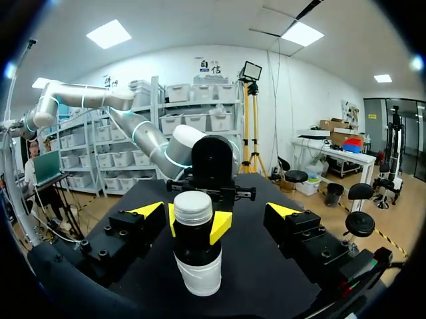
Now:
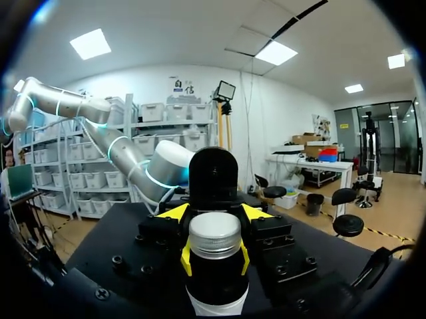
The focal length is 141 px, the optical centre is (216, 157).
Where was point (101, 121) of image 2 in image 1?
[125, 108]
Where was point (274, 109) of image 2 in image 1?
[302, 91]
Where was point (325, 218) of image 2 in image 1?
[342, 211]
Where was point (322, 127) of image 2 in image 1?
[350, 114]
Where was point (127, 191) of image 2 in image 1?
[153, 168]
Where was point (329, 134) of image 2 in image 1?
[357, 123]
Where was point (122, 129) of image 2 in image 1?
[149, 110]
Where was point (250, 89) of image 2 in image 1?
[278, 69]
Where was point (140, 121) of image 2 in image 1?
[167, 101]
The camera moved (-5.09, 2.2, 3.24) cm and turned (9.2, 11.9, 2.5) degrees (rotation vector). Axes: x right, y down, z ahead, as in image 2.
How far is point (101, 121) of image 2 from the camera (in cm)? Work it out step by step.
Same point in image 1: (125, 108)
Lens distortion: too large to triangulate
Depth by eye ≈ 36.5 cm
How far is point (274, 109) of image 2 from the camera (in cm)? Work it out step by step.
Same point in image 1: (302, 91)
Lens distortion: too large to triangulate
Depth by eye ≈ 263.5 cm
